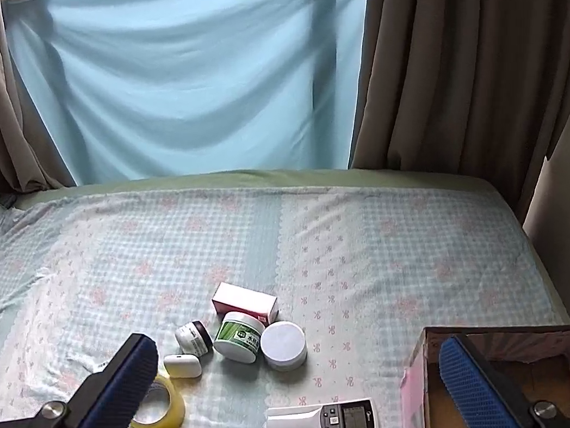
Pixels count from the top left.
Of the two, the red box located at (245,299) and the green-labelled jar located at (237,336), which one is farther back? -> the red box
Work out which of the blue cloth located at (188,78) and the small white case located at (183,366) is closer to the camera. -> the small white case
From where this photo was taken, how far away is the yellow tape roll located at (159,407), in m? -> 0.448 metres
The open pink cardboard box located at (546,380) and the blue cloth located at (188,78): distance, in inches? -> 46.0 inches
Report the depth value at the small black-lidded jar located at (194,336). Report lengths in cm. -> 49.4 centimetres
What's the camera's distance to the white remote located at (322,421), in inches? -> 16.5 inches
